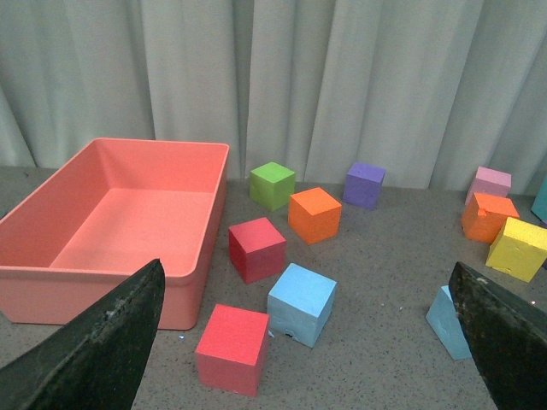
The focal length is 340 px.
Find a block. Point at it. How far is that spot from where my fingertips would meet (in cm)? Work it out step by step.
Where the fingertips would meet: pixel (307, 272), depth ≈ 10.2 cm
Block: pixel (232, 346), depth ≈ 32.5 cm
Ahead = object depth - fingertip depth = 32.5 - 10.2 = 22.3 cm
Right of the fingertips ≈ -4.8 cm
Down from the fingertips ≈ 11.2 cm
Total distance = √(ahead² + right² + down²) = √(22.3² + (-4.8)² + 11.2²) = 25.4 cm
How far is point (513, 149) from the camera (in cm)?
68.9
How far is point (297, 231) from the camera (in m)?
0.572
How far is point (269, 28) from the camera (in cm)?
55.7
